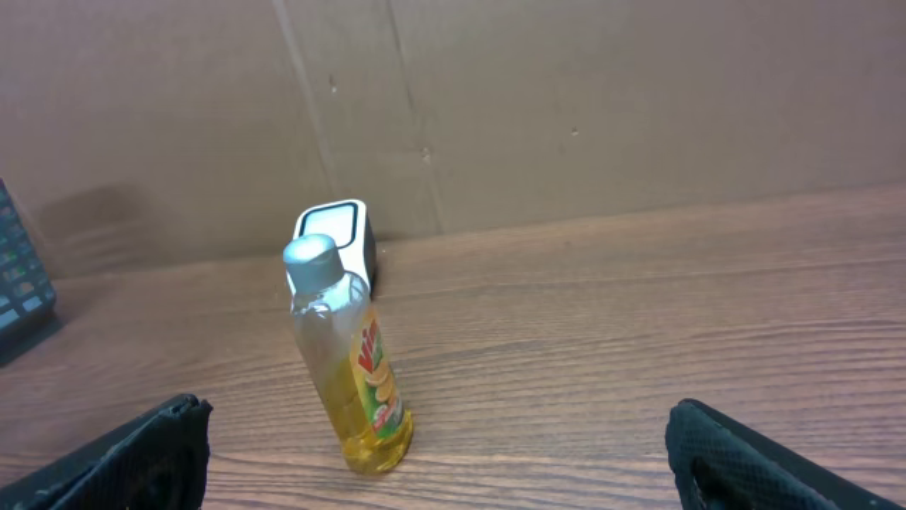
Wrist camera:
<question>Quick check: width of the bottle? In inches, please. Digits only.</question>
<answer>1.8</answer>
